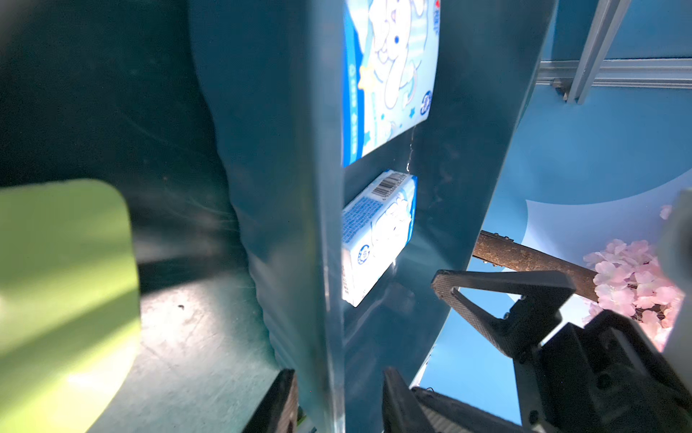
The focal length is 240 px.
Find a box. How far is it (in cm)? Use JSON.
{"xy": [378, 215], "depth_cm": 13.4}
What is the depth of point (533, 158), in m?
0.61
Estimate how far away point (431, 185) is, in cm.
18.4
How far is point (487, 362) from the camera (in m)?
0.69
